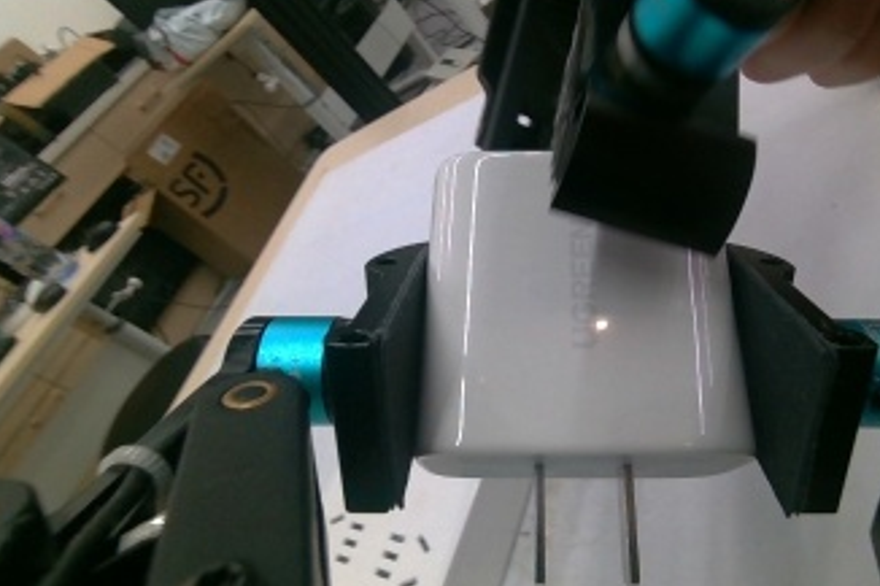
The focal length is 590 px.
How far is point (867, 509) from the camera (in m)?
0.165
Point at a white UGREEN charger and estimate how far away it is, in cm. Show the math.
Location: (581, 384)
Edges: (427, 315), (732, 315)
Size in the image = 732 - 427 = 305 px
Physical size ≈ 4.8 cm
Depth = focal length * physical size / size in the image = 590 * 4.8 / 305 = 9.3 cm
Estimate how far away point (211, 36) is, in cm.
213.3
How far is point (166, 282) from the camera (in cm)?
228.8
